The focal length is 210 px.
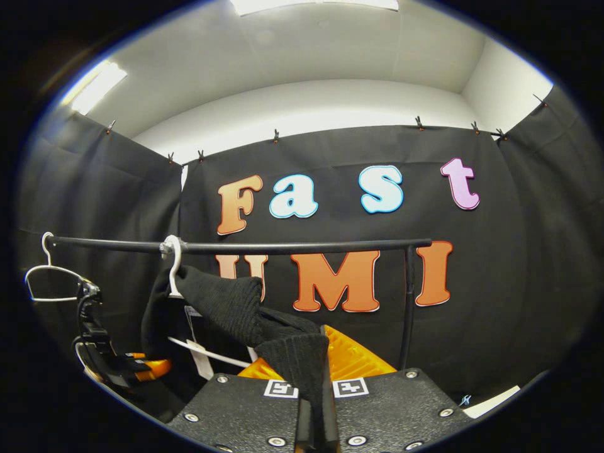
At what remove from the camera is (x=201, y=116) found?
1.55 metres

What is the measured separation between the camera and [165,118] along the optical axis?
1.74 meters

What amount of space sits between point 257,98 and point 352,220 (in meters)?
1.58

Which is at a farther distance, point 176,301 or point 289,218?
point 289,218

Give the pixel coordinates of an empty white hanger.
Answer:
(50, 280)

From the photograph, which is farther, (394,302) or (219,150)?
(219,150)

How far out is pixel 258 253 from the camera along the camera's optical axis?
295 millimetres

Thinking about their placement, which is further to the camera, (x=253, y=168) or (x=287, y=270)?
(x=253, y=168)

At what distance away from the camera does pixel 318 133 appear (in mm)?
1006

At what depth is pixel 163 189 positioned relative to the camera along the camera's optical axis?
114.4 centimetres

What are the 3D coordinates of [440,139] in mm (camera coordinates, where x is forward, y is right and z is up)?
(797, 738, 544)

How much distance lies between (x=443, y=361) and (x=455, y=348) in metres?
0.10

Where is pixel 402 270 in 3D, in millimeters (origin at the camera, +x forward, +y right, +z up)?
(730, 412, -205)

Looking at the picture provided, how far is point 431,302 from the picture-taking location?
67.3cm

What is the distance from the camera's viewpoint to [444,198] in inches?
28.95

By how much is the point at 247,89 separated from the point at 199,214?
162.4 cm

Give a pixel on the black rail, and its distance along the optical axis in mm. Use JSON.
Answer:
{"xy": [284, 247], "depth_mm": 301}

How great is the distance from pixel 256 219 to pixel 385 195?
0.63 m

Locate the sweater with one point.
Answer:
(260, 321)

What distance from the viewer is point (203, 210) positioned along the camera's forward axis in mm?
1145
